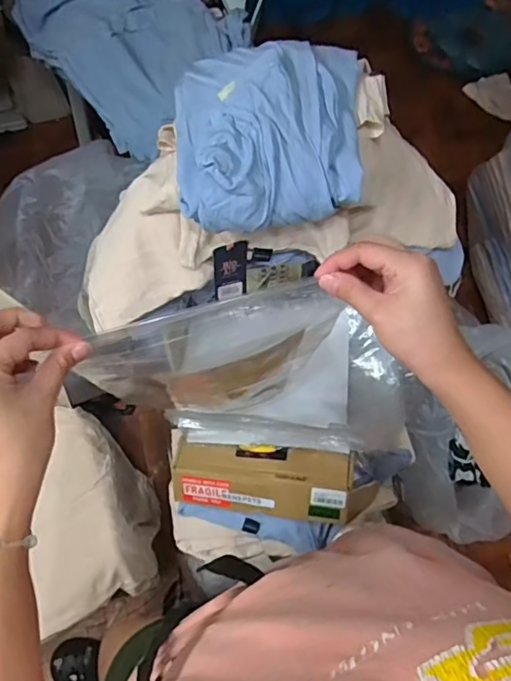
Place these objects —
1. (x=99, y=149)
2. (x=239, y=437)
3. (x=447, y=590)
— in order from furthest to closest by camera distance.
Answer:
(x=99, y=149) → (x=239, y=437) → (x=447, y=590)

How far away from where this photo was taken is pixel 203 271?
0.688 metres

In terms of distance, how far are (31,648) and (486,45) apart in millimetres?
2220

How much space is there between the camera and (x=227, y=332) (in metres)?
0.881

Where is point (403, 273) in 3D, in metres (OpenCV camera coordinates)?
(0.100, -0.045, 0.365)

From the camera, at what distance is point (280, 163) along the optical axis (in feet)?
1.851

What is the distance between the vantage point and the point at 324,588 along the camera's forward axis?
1.162 feet

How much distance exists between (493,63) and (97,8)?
140.7 centimetres

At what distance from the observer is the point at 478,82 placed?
1.873m

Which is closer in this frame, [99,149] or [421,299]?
[421,299]

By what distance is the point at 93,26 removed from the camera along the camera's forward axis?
1189mm

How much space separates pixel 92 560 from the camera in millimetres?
870

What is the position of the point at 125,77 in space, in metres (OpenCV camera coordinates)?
(-0.278, -0.562, 1.145)

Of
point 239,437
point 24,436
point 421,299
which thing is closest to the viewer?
point 24,436

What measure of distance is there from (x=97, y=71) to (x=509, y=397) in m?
1.127

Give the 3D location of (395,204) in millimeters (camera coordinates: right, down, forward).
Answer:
(185, -181, 712)

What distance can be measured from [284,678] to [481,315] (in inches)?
57.33

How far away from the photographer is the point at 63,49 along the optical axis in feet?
3.910

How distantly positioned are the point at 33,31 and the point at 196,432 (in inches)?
42.98

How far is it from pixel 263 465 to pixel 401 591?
0.514 meters

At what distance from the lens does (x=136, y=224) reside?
668 millimetres

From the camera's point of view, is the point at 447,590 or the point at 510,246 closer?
the point at 447,590

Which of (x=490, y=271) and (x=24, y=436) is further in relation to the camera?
(x=490, y=271)
